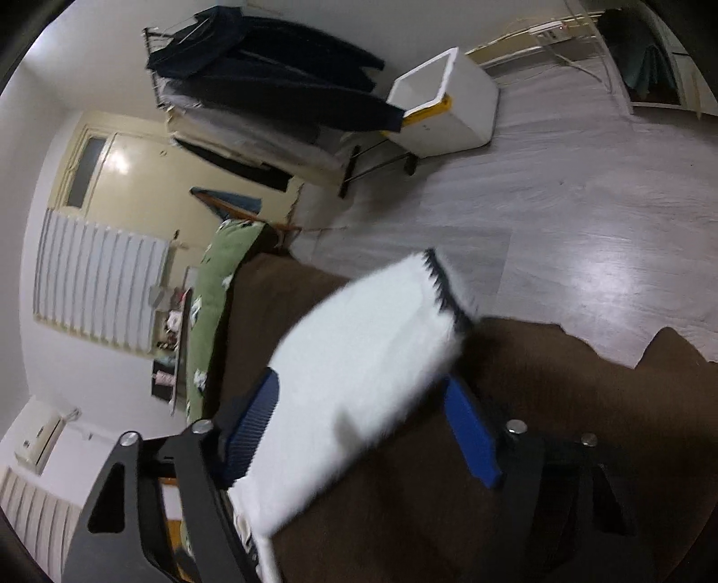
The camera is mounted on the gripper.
Q1. Find a pale floor. Give the pixel, then the depth in inches.
A1. (584, 215), 15.9 inches

Q2. Quick one: depth of the spot at (192, 162) in inches? Number only.
A2. 68.8

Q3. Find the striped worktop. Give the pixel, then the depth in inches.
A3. not in this picture

